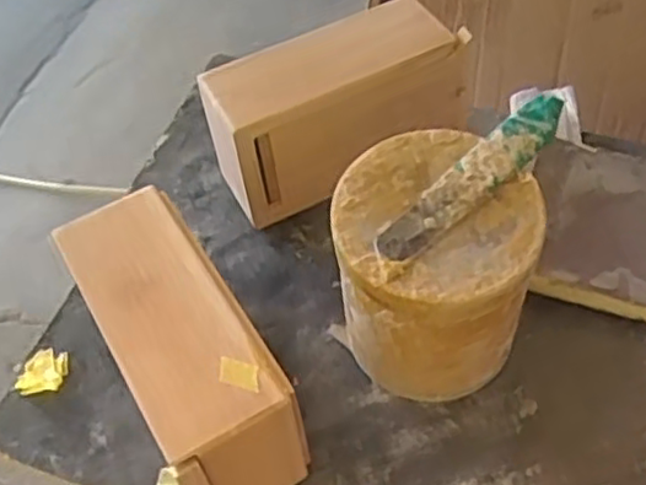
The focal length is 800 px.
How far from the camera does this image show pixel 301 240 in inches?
16.73

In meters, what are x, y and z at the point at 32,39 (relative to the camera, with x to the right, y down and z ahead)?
(-0.377, -0.264, 1.047)

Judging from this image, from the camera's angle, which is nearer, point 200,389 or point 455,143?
point 200,389

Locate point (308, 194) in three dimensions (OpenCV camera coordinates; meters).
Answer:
(-0.008, -0.026, 0.429)

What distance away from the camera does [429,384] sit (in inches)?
13.79

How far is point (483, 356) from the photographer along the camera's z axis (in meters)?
0.338

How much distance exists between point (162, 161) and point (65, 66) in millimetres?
622

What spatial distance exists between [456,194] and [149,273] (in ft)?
0.420

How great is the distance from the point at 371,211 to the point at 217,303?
0.071m

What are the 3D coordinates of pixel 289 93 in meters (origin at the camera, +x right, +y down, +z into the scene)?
(-0.016, -0.072, 0.384)

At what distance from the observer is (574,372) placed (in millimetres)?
368

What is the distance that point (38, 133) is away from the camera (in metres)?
0.986

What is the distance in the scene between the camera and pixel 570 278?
37.7cm

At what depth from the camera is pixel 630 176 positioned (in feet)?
1.349

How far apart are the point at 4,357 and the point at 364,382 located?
55.7cm

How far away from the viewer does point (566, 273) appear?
1.239ft

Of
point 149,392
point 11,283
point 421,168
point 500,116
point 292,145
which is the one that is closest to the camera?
point 149,392

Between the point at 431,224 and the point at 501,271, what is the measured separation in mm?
33

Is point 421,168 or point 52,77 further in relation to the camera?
point 52,77

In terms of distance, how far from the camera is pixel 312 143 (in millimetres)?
402

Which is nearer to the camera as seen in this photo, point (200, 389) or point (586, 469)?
point (200, 389)

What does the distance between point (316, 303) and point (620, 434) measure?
15.5cm

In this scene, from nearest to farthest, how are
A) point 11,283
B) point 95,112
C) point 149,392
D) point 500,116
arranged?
point 149,392 < point 500,116 < point 11,283 < point 95,112
